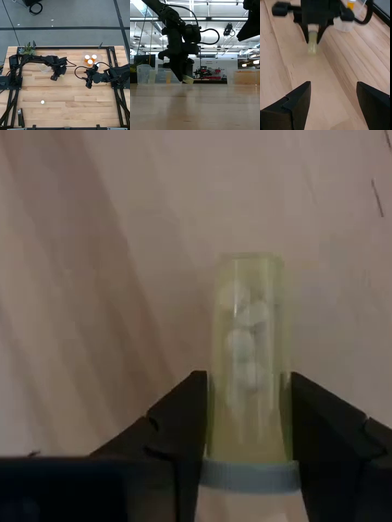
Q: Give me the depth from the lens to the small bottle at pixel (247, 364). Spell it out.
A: Nine centimetres
